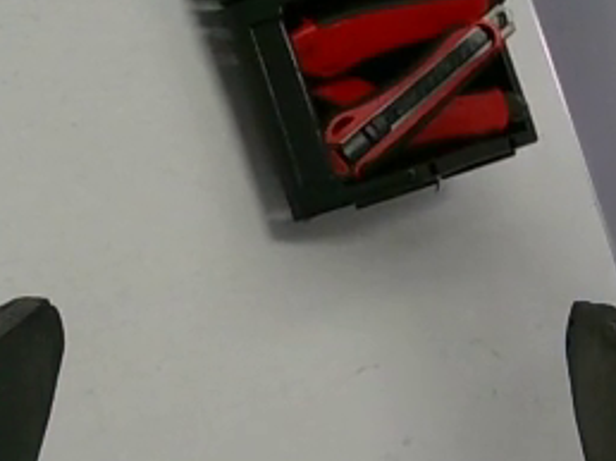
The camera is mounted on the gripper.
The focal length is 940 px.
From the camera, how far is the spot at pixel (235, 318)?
The camera is 48.1 cm from the spot at pixel (235, 318).
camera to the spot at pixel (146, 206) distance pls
It's roughly 45.8 cm from the lens.
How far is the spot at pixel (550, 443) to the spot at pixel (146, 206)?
I get 35.6 cm.
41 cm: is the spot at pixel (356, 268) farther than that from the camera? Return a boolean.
true
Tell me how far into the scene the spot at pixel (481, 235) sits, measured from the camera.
It's about 65.6 cm away.
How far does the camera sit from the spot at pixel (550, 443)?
Its depth is about 65.6 cm.
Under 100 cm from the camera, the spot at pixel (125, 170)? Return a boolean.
true
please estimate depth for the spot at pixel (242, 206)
It's 50.2 cm away.
